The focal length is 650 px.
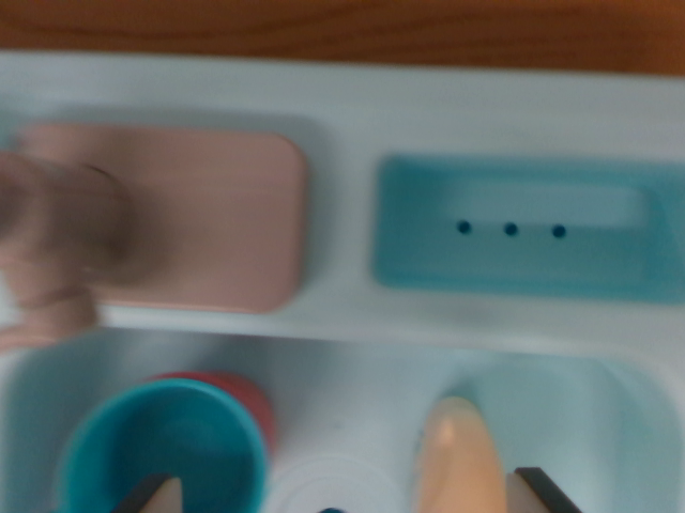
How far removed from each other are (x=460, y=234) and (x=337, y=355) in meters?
0.07

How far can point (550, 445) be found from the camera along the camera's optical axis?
0.819 feet

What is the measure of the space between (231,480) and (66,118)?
0.436 feet

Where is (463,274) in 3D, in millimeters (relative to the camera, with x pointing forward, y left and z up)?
(227, -41, -4)

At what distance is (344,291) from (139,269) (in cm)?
5.6

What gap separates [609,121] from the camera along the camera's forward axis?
18.3 centimetres

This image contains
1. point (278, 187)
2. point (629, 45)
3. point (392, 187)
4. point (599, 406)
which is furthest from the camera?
point (629, 45)

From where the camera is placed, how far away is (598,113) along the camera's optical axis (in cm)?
18.3

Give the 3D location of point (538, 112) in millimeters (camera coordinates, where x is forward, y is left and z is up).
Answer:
(184, -54, 42)

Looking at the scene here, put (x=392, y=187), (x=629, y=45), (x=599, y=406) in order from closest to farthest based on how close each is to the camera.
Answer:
(x=392, y=187) → (x=599, y=406) → (x=629, y=45)

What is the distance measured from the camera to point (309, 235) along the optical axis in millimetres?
187

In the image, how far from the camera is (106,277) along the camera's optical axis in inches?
6.73

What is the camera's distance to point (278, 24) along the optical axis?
11.24 inches

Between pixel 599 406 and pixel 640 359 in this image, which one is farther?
pixel 599 406

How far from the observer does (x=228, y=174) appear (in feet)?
0.57

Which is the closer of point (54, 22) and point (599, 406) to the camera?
point (599, 406)

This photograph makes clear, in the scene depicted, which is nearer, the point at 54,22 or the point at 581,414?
the point at 581,414

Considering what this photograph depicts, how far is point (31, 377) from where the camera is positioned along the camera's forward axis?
208 mm

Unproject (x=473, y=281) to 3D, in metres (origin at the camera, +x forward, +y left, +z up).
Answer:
(0.217, -0.042, -0.006)

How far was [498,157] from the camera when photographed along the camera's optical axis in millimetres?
192

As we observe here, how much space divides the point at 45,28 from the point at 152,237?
0.17m

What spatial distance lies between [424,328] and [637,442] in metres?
0.09

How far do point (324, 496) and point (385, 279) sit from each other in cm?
10.7
